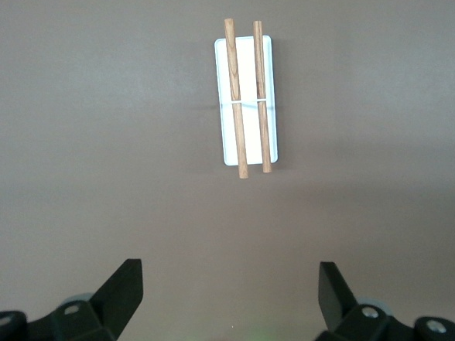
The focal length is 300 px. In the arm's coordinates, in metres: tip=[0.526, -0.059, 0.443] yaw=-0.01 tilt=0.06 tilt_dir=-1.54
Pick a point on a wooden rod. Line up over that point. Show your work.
Wooden rod: at (229, 22)
Where the gripper would land: (243, 175)
Error right in the image ≈ -0.015 m
Error up in the image ≈ 0.230 m
Image right, in the arm's axes = (cos(yaw), sin(yaw)) = (cos(-0.01), sin(-0.01)) = (1.000, -0.010)
Image up, in the arm's axes = (-sin(yaw), cos(yaw)) = (0.010, 1.000)
Move = error right · image right + error up · image up = -0.015 · (1.000, -0.010) + 0.230 · (0.010, 1.000) = (-0.013, 0.230) m
Target = tip + move = (0.526, -0.059) + (-0.013, 0.230) = (0.513, 0.171) m
Length of the move = √((-0.013)² + 0.230²) = 0.230 m
Already lined up (within 0.02 m)? 0.230 ≥ 0.02, so no
